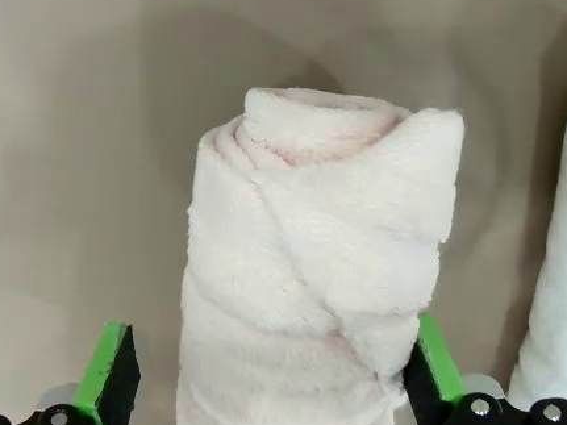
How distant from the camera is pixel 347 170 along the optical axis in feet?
0.312

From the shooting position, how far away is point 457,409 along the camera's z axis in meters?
0.097

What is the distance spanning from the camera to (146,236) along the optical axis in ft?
0.545

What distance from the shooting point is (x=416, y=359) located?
12.0 cm

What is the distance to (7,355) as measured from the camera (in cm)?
16.9

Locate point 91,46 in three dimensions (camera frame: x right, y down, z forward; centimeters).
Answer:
(-6.2, -5.4, 14.1)

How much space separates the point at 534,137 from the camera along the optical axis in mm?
190

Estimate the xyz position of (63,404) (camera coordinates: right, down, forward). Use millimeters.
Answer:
(-49, 43, 93)

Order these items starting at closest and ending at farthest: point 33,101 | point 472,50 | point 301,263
point 301,263 → point 33,101 → point 472,50

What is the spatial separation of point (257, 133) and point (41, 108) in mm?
91

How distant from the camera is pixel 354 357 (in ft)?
0.363

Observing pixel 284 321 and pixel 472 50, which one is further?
pixel 472 50

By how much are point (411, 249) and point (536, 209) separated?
13.4 centimetres

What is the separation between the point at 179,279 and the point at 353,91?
9.4 cm

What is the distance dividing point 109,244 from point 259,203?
9.0 cm

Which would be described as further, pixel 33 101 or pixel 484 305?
pixel 484 305

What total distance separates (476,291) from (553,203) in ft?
0.185

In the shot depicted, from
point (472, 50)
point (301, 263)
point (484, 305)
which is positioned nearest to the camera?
point (301, 263)

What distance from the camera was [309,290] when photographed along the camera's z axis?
10.1cm

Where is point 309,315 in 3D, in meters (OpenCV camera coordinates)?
(0.006, 0.022, 0.103)

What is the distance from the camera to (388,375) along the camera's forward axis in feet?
0.383

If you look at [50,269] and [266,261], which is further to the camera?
[50,269]

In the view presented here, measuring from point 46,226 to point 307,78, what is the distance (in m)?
0.106
